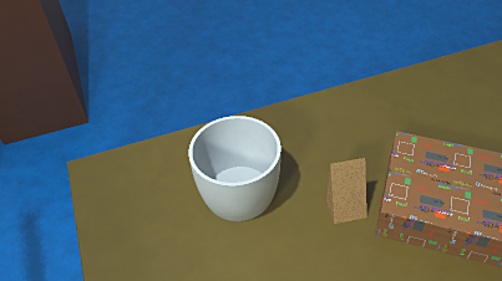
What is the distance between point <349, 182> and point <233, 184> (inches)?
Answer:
6.5
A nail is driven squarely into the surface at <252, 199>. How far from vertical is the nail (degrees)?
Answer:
86
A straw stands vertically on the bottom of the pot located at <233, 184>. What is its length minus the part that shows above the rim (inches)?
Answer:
3.8
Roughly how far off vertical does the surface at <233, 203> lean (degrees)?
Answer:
4
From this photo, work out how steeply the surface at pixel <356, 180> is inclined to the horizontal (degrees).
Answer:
65
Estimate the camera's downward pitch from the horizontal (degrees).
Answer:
48
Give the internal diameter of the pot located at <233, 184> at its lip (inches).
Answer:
4.5
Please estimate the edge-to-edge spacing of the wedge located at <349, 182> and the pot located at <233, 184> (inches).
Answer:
2.7
